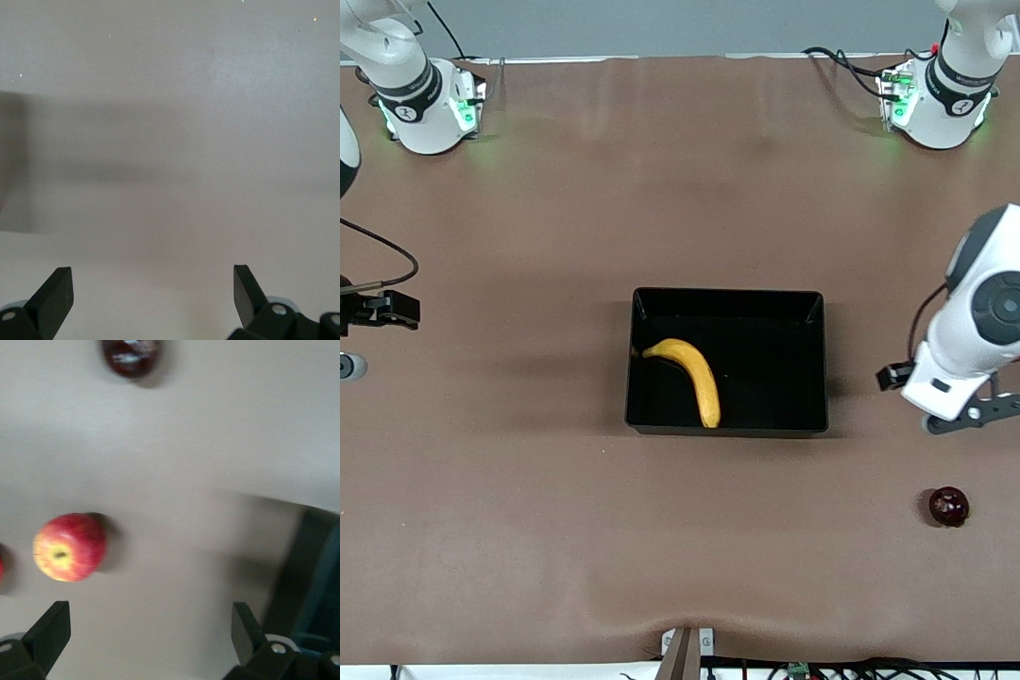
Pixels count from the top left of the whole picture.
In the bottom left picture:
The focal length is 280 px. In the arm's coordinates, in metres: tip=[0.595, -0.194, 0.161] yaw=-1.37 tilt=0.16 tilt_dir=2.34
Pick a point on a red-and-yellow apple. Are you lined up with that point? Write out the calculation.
Red-and-yellow apple: at (70, 547)
Where the gripper would land: (178, 541)
Gap right in the image ≈ -0.103 m
Gap up in the image ≈ 0.009 m (measured parallel to the ground, though from here the point appears below the landing spot)
Image right, in the arm's axes = (cos(yaw), sin(yaw)) = (cos(-1.37), sin(-1.37)) = (0.199, -0.980)
Image up, in the arm's axes = (-sin(yaw), cos(yaw)) = (0.980, 0.199)
Move = gap right × image right + gap up × image up = -0.103 × (0.199, -0.980) + 0.009 × (0.980, 0.199) = (-0.012, 0.103) m
New position = tip + move = (0.595, -0.194) + (-0.012, 0.103) = (0.583, -0.091) m
Length of the move = √((-0.012)² + 0.103²) = 0.104 m
Lined up (within 0.02 m)? 0.104 ≥ 0.02, so no
